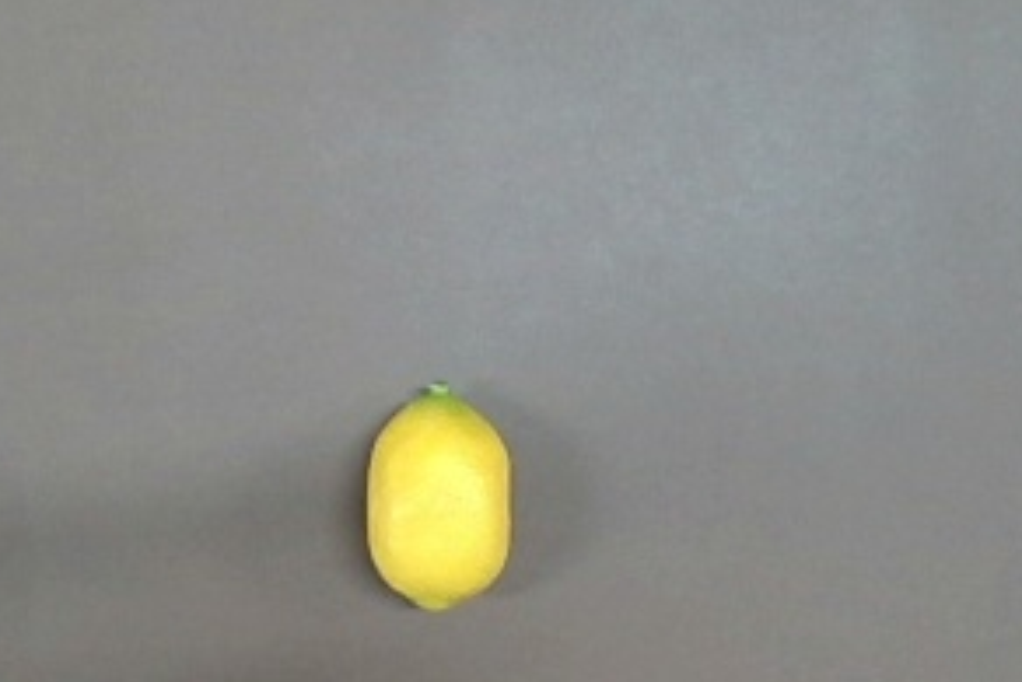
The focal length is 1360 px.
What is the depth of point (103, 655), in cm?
60.8
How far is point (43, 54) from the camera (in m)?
0.582
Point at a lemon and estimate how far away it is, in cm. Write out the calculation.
Pixel: (435, 459)
Edge pixels: (439, 386), (439, 610)
Apparent size = 610 - 386 = 224 px
Physical size ~ 9.2 cm
Depth = focal length * physical size / apparent size = 1360 * 9.2 / 224 = 55.9 cm
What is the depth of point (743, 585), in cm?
60.4
